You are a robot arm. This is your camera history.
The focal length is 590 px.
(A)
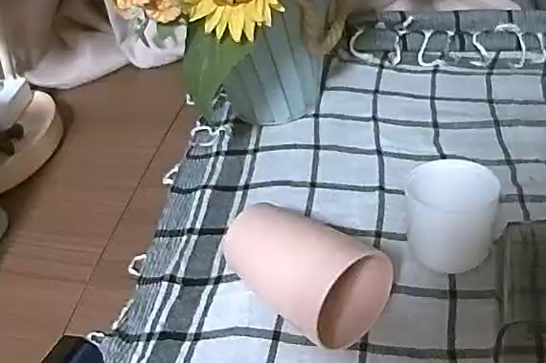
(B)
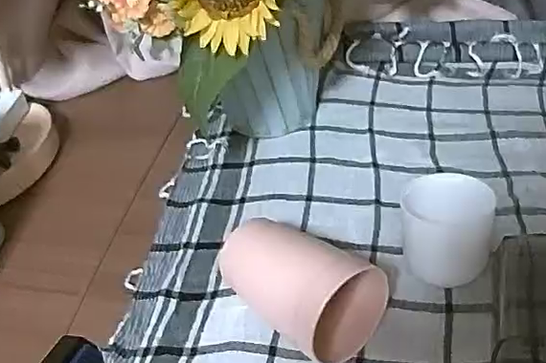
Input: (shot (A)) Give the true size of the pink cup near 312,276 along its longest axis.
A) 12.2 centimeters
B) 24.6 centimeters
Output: A) 12.2 centimeters
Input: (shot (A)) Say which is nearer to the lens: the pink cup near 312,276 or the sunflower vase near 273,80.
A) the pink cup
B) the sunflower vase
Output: A) the pink cup
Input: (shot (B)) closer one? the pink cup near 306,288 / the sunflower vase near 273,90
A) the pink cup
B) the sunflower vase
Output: A) the pink cup
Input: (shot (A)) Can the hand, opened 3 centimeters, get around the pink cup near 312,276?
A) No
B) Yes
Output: A) No
